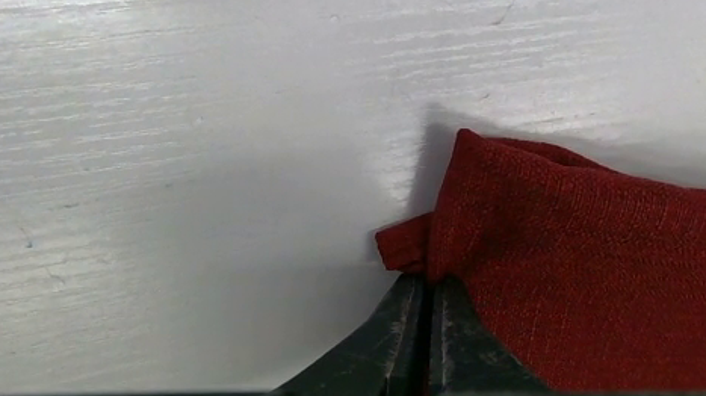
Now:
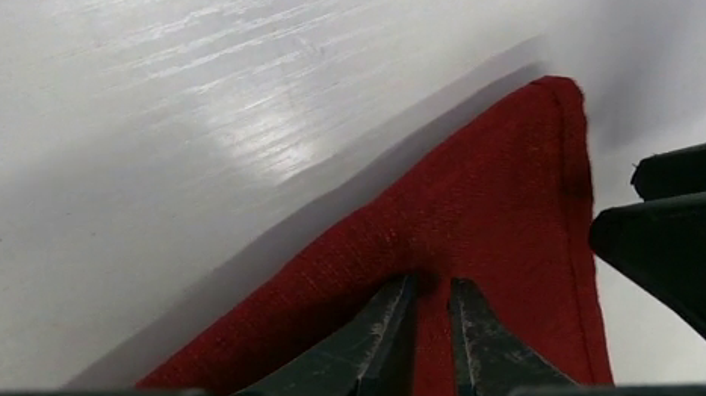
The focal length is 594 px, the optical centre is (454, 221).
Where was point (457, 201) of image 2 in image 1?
moved
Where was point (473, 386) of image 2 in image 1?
on the gripper
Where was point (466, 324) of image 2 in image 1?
on the gripper
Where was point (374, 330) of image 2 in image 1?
on the gripper
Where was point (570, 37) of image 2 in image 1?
out of view
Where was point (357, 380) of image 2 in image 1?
on the gripper
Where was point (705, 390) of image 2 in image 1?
on the gripper
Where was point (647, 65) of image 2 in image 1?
out of view
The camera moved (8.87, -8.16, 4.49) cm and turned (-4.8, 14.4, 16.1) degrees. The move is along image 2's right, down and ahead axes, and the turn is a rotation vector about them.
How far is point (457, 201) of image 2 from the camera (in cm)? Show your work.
Match in image 1: it moved, so can't triangulate
Estimated depth ≈ 15.9 cm
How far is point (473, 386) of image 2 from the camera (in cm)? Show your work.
Match in image 1: it moves with the camera, so can't triangulate
Estimated depth ≈ 7.9 cm
